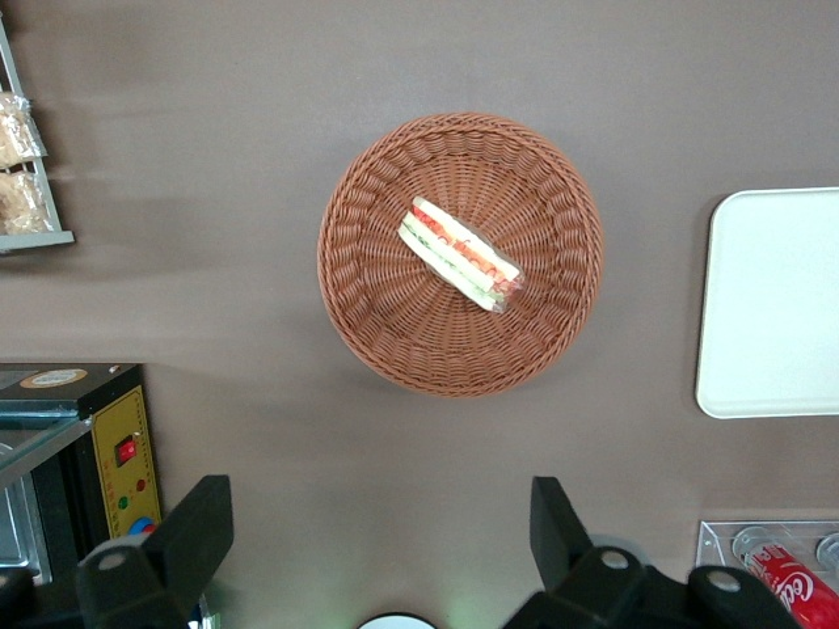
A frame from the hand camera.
The gripper must shift which way to line up with the reddish-brown wicker basket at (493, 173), left or right?
1) right
2) left
1)
Advance the TCP 320 mm along its approach direction: would it remain short of the reddish-brown wicker basket?
1) Yes
2) No
1)
Looking at the wrist feed, should the fingers be moved up or down to point at the reddish-brown wicker basket?
1) up
2) down
1)
